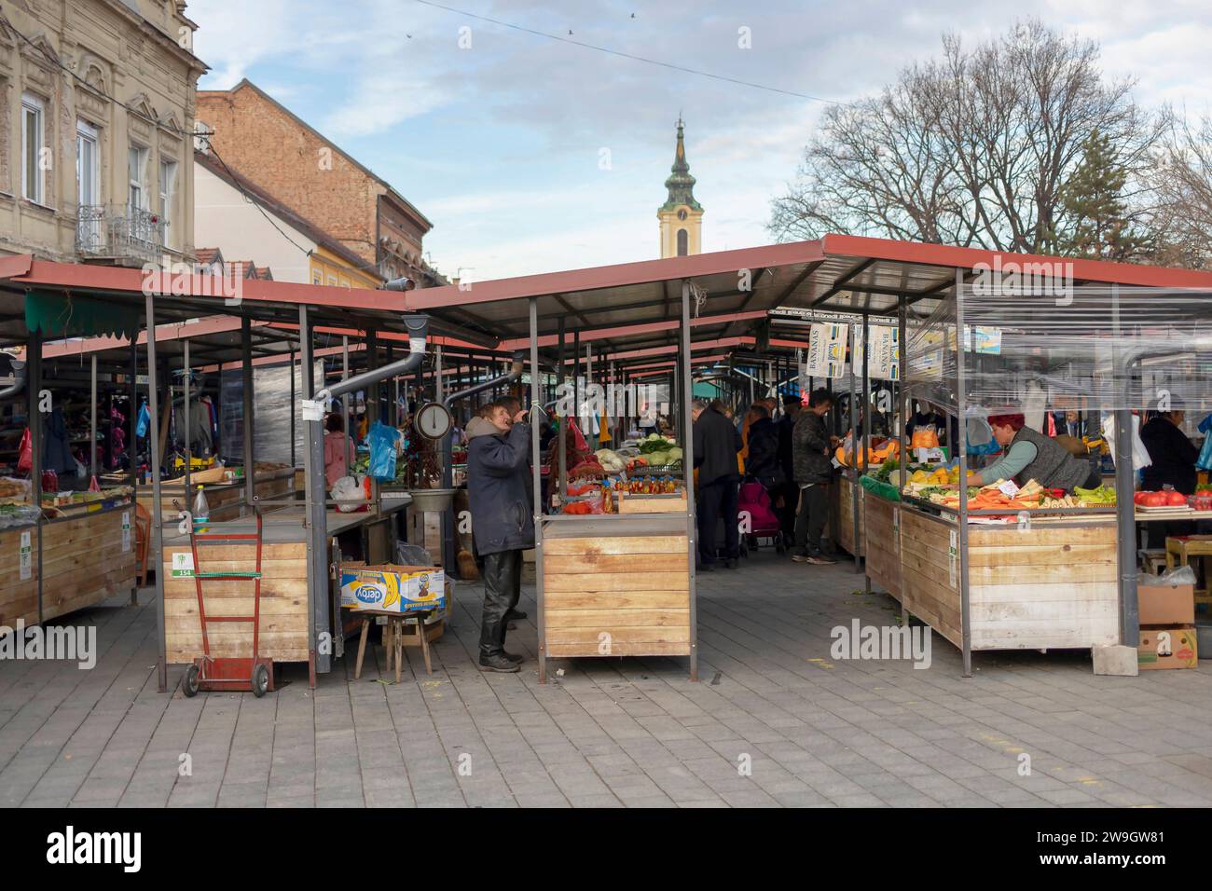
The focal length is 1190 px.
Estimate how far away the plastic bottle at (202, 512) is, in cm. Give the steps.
Endpoints: (201, 486), (201, 532)
True size ≈ 34.0 cm
Size in pixels = 532 − 486 = 46 px
Depth = focal length × true size / size in pixels = 1190 × 34.0 / 46 = 879.6 cm
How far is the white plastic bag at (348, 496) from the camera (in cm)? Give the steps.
Endpoints: (348, 475), (348, 512)
True size ≈ 31.9 cm
Size in pixels = 512 − 475 = 37 px
Depth = focal length × true size / size in pixels = 1190 × 31.9 / 37 = 1026.0 cm
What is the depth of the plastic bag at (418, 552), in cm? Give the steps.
Endpoints: (396, 555), (431, 556)
True size ≈ 28.5 cm
Size in pixels = √((431 − 396)² + (556 − 555)²) = 35 px
Depth = focal length × true size / size in pixels = 1190 × 28.5 / 35 = 969.0 cm
